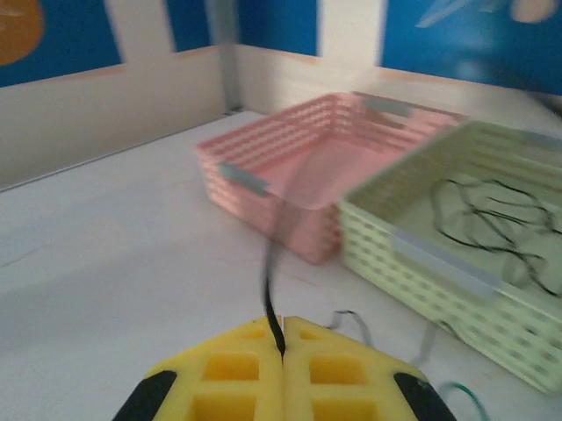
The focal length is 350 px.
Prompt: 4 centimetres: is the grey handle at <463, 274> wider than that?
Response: No

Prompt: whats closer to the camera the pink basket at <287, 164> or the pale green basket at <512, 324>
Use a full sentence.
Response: Between the pink basket at <287, 164> and the pale green basket at <512, 324>, the one closer to the camera is the pale green basket.

